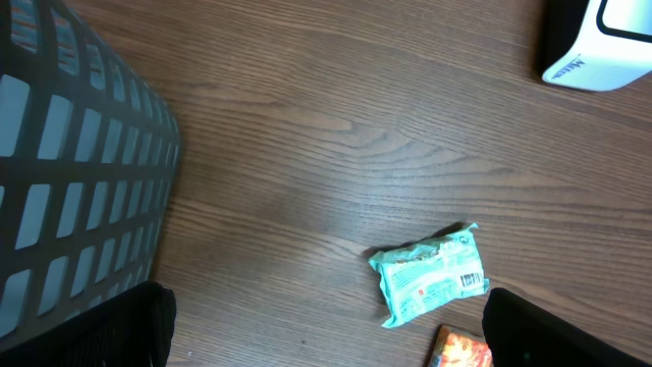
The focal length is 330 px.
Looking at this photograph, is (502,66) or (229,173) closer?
(229,173)

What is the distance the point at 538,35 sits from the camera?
14.60 inches

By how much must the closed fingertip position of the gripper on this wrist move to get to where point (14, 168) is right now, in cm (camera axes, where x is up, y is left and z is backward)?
(3.9, 11.1, -2.2)

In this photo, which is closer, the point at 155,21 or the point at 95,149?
the point at 95,149

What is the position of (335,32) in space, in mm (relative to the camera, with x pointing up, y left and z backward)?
(163, -9, -353)

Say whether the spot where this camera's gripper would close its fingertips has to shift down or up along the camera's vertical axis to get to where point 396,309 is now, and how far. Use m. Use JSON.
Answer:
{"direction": "down", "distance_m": 0.089}

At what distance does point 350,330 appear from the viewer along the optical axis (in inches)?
13.98

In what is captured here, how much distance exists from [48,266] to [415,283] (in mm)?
289

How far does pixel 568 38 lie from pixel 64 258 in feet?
1.42

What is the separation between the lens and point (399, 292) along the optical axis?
326 millimetres

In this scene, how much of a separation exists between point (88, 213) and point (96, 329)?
0.422 feet

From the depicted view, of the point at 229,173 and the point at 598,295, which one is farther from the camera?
the point at 598,295

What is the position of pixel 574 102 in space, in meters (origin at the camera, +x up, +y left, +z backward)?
(0.094, -0.282, -0.374)

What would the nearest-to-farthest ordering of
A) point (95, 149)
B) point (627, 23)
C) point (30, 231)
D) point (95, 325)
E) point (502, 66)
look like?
point (95, 325) → point (30, 231) → point (95, 149) → point (627, 23) → point (502, 66)

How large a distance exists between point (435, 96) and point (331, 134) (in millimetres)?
122

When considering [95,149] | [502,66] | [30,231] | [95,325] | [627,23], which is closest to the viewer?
[95,325]

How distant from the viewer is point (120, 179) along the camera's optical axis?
0.649 ft

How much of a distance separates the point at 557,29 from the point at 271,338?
444mm

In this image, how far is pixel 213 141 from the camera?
13.49 inches

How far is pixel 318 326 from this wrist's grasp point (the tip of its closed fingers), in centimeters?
28.3

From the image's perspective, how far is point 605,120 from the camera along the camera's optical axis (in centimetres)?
37.7

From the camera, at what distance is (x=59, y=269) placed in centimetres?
15.5

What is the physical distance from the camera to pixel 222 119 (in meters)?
0.34

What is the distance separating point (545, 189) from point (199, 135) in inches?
15.16

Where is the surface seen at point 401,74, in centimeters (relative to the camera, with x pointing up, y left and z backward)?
(11.9, -8.1, -35.8)

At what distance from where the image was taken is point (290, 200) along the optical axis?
0.35 meters

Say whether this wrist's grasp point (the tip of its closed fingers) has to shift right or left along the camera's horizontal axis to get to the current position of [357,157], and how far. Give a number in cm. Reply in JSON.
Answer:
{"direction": "right", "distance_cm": 3.3}
